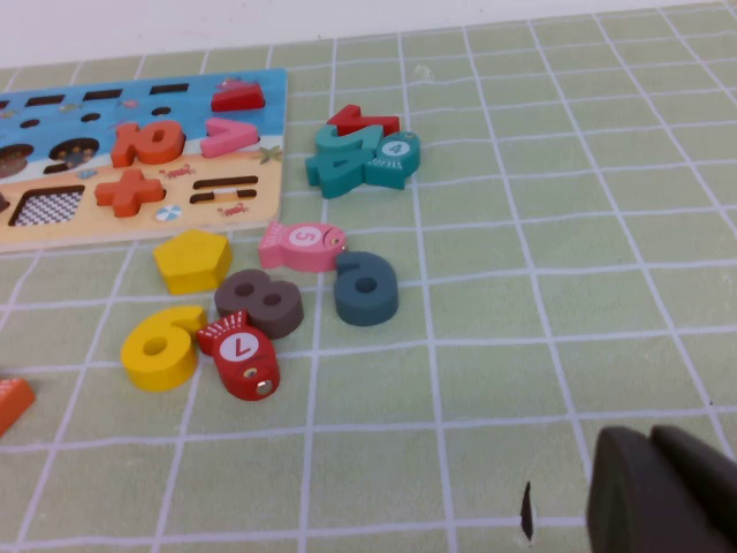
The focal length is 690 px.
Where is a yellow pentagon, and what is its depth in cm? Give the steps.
Position in the image: (192, 259)
Edges: (162, 272), (229, 250)
Size in pixels = √((229 - 162)² + (272 - 250)²) = 71 px
Physical size ≈ 3.2 cm
Distance from the camera = focal length × physical size / size in pixels = 690 × 3.2 / 71 = 31.1 cm
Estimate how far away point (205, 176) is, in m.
0.377
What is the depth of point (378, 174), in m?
0.360
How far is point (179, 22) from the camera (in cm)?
48.9
